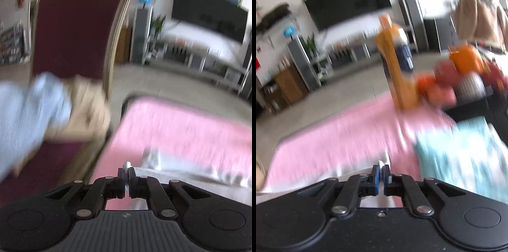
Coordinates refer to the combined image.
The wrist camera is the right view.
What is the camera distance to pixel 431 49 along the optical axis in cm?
200.3

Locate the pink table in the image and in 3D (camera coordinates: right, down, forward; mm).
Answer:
(340,139), at (-130, 43, 440)

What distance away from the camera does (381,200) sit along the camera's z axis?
253 millimetres

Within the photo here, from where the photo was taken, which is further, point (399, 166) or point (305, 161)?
point (305, 161)

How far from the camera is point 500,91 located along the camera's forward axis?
359mm

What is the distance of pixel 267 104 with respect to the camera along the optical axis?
1.934 m

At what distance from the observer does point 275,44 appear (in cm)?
161.0

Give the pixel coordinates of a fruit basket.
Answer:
(466,77)

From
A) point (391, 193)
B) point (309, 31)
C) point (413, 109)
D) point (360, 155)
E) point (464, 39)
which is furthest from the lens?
point (309, 31)

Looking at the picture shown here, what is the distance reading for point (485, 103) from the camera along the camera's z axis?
372 millimetres

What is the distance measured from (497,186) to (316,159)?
464mm

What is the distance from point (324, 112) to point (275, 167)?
108.5 cm

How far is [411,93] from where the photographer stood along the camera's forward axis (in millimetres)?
403

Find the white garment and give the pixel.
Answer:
(360,172)

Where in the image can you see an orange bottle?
(396, 61)

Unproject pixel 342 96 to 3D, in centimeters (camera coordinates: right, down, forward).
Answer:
(-46.3, -34.0, 161.2)

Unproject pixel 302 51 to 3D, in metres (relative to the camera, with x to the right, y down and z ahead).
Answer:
(-1.176, -1.140, 1.712)

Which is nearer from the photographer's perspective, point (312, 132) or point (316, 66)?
point (312, 132)

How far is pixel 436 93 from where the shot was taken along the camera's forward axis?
0.378 meters

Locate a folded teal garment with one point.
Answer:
(466, 155)

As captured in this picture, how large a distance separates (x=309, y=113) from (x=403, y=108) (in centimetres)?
150.1

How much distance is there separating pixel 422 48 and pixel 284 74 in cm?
218.3
